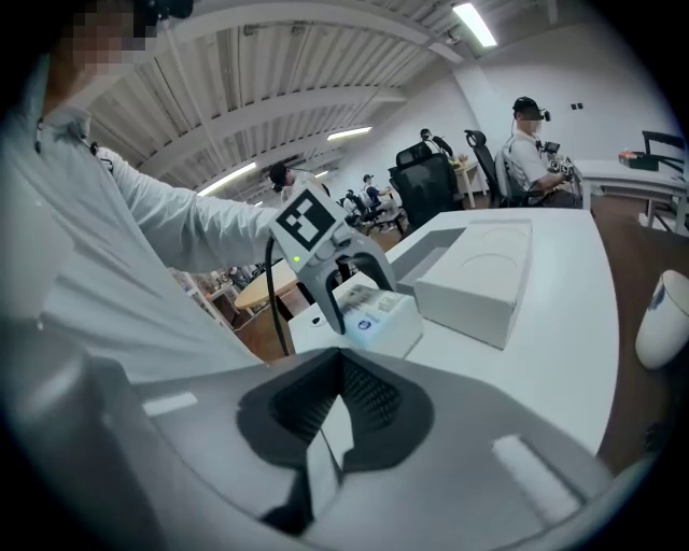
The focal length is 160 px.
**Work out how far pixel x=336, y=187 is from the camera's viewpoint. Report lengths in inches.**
197.0

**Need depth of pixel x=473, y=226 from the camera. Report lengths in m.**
0.309

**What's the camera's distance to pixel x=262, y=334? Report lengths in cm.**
211.2

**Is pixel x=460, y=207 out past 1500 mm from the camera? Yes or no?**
No

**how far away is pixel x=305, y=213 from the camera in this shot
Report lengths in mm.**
178

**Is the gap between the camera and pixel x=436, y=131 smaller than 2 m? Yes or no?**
No

